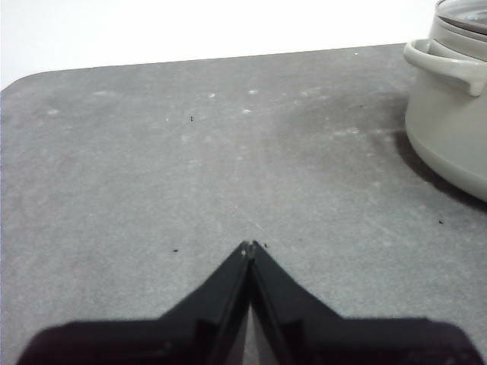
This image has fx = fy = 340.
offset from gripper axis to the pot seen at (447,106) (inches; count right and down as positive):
[6.3, -1.2]
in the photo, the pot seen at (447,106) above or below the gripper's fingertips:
above
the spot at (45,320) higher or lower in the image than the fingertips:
lower
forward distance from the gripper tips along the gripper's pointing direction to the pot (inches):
7.1
